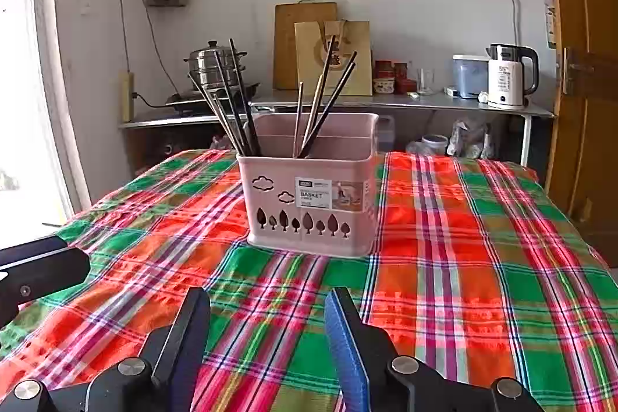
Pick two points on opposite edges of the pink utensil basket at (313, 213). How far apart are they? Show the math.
Real size ≈ 14.6 cm
Opposite edges: (242, 185), (376, 185)
Size in pixels = 376 − 242 = 134 px
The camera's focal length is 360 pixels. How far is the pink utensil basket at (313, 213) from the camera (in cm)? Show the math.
Depth = focal length × real size / size in pixels = 360 × 14.6 / 134 = 39.2 cm
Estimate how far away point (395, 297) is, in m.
0.309
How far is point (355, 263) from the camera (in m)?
0.367
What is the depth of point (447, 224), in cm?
41.2
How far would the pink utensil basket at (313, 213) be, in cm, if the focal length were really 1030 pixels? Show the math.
Depth = focal length × real size / size in pixels = 1030 × 14.6 / 134 = 112.2 cm
